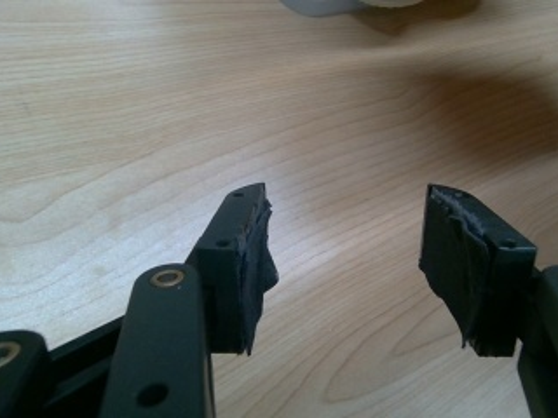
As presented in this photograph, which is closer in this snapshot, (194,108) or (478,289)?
(478,289)

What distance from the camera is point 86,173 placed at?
0.555 feet

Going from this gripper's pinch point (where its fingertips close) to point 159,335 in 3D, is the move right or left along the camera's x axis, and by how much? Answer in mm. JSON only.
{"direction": "left", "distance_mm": 37}

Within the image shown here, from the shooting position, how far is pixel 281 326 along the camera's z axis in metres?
0.164

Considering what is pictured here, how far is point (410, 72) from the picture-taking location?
0.816ft

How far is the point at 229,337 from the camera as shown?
0.080 metres

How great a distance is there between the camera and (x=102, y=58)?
193mm

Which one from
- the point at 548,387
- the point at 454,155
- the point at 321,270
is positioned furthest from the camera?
the point at 454,155

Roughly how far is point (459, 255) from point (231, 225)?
0.173 feet

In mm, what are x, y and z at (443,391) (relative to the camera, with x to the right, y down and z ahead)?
(77, 86, 171)

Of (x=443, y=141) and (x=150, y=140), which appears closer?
(x=150, y=140)

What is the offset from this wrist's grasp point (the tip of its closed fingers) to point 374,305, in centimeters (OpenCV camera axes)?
(2.7, 4.4, 6.8)

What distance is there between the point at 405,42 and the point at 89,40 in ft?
0.646

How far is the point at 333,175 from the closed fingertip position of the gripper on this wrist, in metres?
0.093

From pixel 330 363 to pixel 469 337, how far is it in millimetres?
94

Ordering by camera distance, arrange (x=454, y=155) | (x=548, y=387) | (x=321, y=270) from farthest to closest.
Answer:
1. (x=454, y=155)
2. (x=321, y=270)
3. (x=548, y=387)

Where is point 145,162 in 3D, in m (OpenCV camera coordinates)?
(-0.060, -0.021, 0.178)

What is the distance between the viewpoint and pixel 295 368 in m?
0.159

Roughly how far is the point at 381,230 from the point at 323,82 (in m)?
0.096

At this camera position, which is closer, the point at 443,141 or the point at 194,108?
the point at 194,108

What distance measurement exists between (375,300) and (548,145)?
191 millimetres

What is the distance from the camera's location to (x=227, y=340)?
80 millimetres

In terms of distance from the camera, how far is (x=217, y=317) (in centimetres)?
7.8

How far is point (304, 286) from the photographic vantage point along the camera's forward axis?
6.83 inches

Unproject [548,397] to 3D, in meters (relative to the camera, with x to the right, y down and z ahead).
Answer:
(0.048, 0.034, 0.063)

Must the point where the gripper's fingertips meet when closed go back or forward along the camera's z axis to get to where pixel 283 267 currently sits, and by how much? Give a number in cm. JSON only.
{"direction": "forward", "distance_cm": 6.4}

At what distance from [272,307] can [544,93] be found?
0.912 feet
